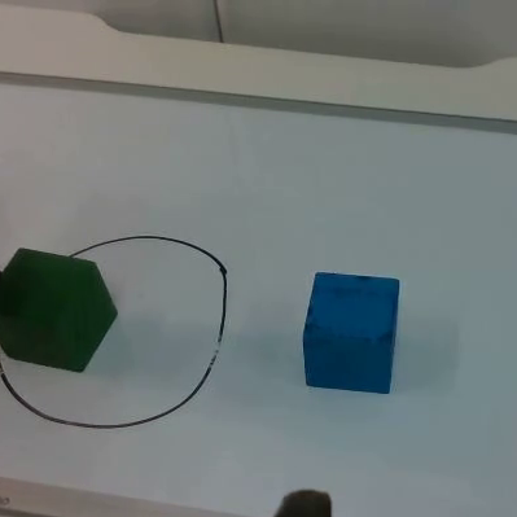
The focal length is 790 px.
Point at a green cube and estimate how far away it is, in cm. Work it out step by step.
Location: (51, 311)
Edge pixels: (19, 360), (81, 260)
Size in the image = √((81 − 19)² + (360 − 260)²) = 118 px
Actual size ≈ 7.3 cm
Depth = focal length × actual size / size in the image = 790 × 7.3 / 118 = 48.9 cm
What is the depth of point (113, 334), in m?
0.50
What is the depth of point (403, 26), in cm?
74.1
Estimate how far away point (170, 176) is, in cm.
60.7
